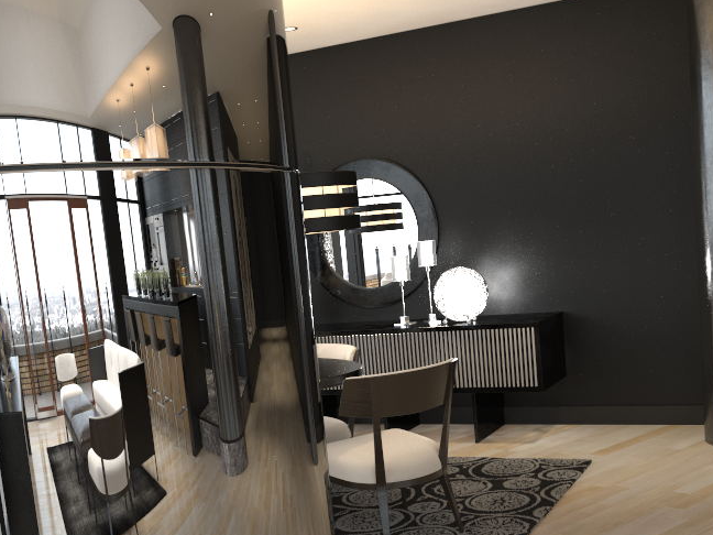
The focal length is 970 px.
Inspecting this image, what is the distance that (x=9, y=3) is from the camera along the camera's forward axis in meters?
1.05

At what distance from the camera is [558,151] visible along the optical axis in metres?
6.46

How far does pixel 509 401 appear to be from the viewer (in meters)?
6.69

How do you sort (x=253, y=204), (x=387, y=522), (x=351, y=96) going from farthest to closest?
(x=351, y=96)
(x=387, y=522)
(x=253, y=204)

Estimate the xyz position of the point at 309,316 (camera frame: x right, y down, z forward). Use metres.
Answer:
(-0.07, 0.08, 1.50)

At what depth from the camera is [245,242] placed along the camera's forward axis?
1.29 meters

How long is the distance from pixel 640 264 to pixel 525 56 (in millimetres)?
1540

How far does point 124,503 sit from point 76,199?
35 cm

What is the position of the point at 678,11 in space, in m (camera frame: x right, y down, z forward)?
(1.93, -1.52, 6.10)

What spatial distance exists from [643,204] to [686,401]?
1.28 metres

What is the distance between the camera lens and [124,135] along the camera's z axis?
3.72 feet

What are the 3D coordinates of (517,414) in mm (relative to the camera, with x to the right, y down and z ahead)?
(1113, 1012, 6652)

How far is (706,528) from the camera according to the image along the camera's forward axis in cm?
411

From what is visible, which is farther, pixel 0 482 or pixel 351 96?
pixel 351 96

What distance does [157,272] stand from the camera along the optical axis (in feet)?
3.79

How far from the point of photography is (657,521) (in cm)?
427

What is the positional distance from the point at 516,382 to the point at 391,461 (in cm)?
206

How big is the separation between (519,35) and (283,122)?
17.6 ft

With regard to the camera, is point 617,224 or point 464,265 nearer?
point 617,224

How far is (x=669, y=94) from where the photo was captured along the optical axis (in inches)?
242

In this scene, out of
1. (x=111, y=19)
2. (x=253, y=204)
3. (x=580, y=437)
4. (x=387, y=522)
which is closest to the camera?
(x=111, y=19)

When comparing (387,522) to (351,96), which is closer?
(387,522)

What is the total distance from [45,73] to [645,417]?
5786mm
